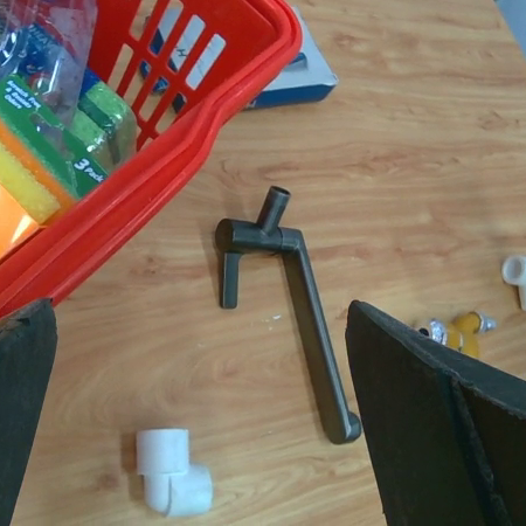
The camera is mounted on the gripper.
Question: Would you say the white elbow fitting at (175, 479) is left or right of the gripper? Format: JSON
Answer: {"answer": "left"}

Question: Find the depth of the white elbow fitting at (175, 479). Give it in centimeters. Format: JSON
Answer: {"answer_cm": 34.2}

